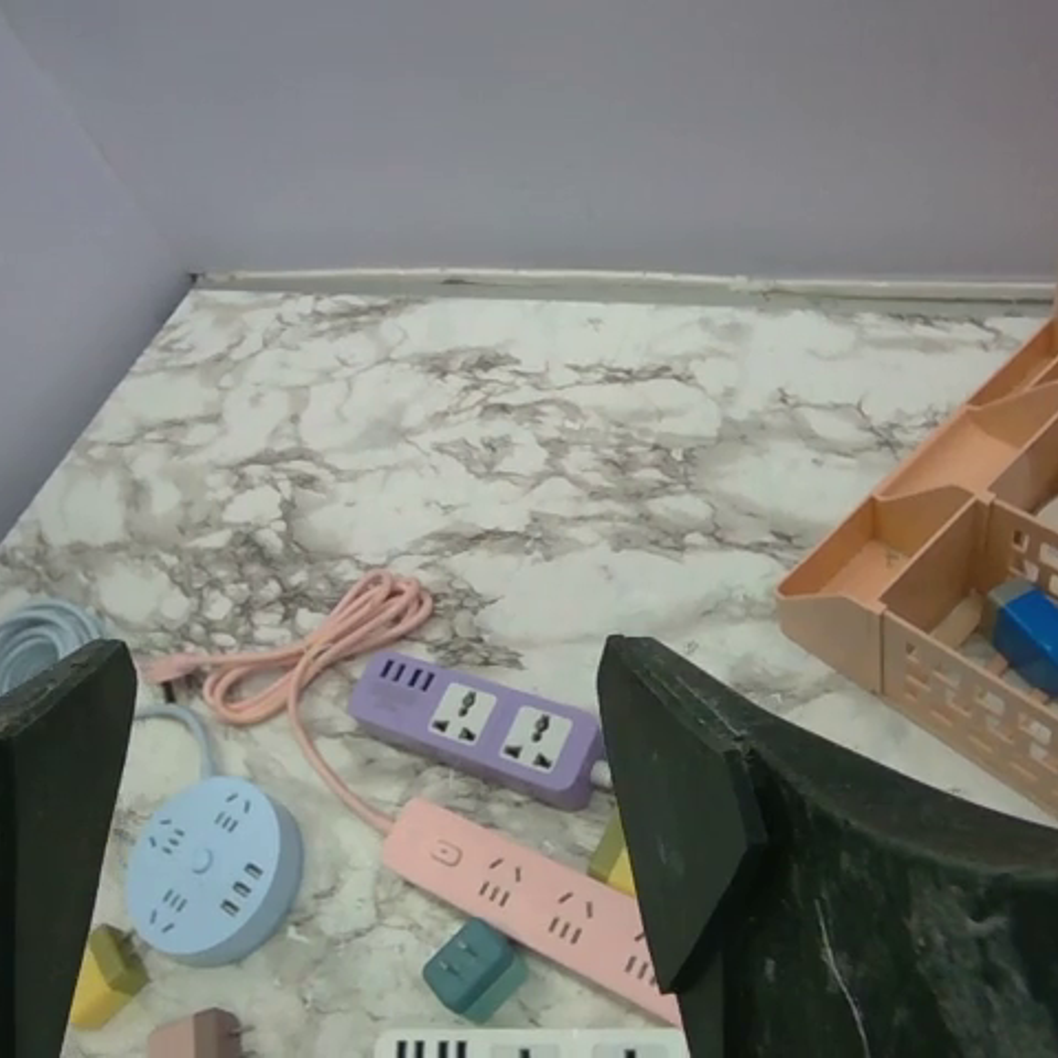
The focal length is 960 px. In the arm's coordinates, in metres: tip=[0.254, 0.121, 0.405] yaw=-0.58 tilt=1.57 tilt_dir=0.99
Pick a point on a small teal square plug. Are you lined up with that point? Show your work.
Small teal square plug: at (472, 970)
Spot straight below the gripper: below the picture
Gap right in the picture ≈ -0.100 m
Gap up in the picture ≈ 0.053 m
Picture right, in the arm's axes = (cos(yaw), sin(yaw)) = (cos(-0.58), sin(-0.58)) = (0.836, -0.548)
Picture up, in the arm's axes = (-sin(yaw), cos(yaw)) = (0.548, 0.836)
Move = gap right × picture right + gap up × picture up = -0.100 × (0.836, -0.548) + 0.053 × (0.548, 0.836) = (-0.055, 0.099) m
Goal = tip + move = (0.254, 0.121) + (-0.055, 0.099) = (0.199, 0.220) m
Length of the move = √((-0.055)² + 0.099²) = 0.113 m
Lined up (within 0.02 m)? 0.113 ≥ 0.02, so no
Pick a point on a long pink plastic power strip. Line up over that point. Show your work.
Long pink plastic power strip: at (558, 913)
Spot straight below the gripper: below the picture
Gap right in the picture ≈ -0.059 m
Gap up in the picture ≈ 0.079 m
Picture right, in the arm's axes = (cos(yaw), sin(yaw)) = (cos(-0.58), sin(-0.58)) = (0.836, -0.548)
Picture up, in the arm's axes = (-sin(yaw), cos(yaw)) = (0.548, 0.836)
Move = gap right × picture right + gap up × picture up = -0.059 × (0.836, -0.548) + 0.079 × (0.548, 0.836) = (-0.006, 0.098) m
Goal = tip + move = (0.254, 0.121) + (-0.006, 0.098) = (0.248, 0.219) m
Length of the move = √((-0.006)² + 0.098²) = 0.098 m
Already lined up (within 0.02 m)? 0.098 ≥ 0.02, so no
